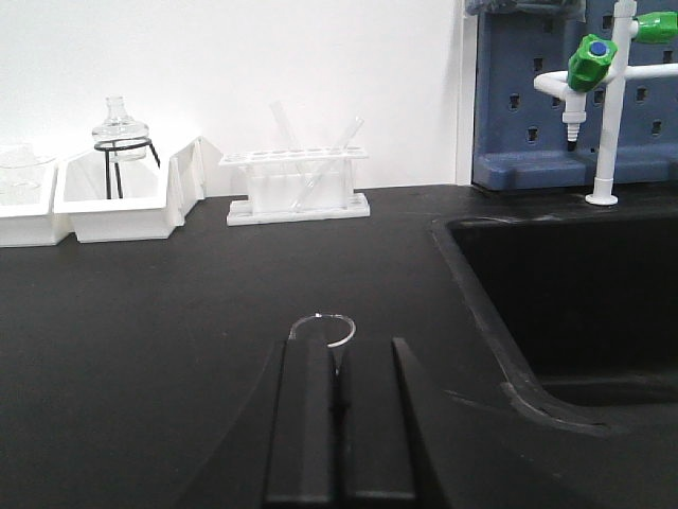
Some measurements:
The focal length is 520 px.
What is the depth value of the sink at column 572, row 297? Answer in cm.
About 74.9 cm from the camera.

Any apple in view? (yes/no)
No.

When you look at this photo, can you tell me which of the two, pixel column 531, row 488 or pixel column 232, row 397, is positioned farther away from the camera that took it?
Pixel column 232, row 397 is the more distant one.

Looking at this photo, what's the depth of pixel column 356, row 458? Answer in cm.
8.1 cm, roughly.

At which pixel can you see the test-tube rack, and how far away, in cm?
column 299, row 186, 77.8 cm

